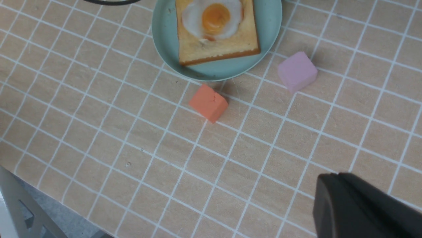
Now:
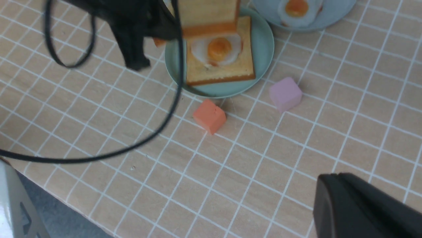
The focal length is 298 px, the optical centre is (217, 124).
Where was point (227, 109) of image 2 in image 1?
[229, 92]
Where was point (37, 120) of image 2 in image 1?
[20, 113]
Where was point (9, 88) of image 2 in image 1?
out of view
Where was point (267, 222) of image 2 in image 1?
[279, 222]
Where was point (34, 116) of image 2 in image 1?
[17, 109]
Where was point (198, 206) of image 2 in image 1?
[202, 204]
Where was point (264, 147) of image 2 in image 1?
[274, 136]
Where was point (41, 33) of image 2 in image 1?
[11, 9]
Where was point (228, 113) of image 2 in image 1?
[231, 96]
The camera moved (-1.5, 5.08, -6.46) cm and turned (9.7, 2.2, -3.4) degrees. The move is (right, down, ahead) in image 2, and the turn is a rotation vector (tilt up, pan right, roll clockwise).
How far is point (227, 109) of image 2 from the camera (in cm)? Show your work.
Match in image 1: (229, 92)
Lens distortion: small
Corrected for the turn = (229, 92) rotated by (-9.7, -2.2, 3.4) degrees = (218, 143)
Parallax in y = 143 - 109 = 34 px
Pixels from centre = 143 - 124 = 19 px
Depth = (focal length * move down - pixels from centre * move ahead) / parallax = (298 * 5.08 - 19 * (-6.46)) / 34 = (1513.84 - (-122.74)) / 34 = 1636.58 / 34 = 48.1 cm
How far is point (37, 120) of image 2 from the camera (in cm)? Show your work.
Match in image 1: (20, 113)
Lens distortion: small
Corrected for the turn = (20, 113) rotated by (-9.7, -2.2, 3.4) degrees = (2, 152)
Parallax in x = 2 - 37 = -35 px
Pixels from centre = 2 - 217 = -215 px
Depth = (focal length * move right - pixels from centre * move ahead) / parallax = (298 * (-1.5) - (-215) * (-6.46)) / (-35) = (-447 - 1388.9) / (-35) = -1835.9 / (-35) = 52.5 cm
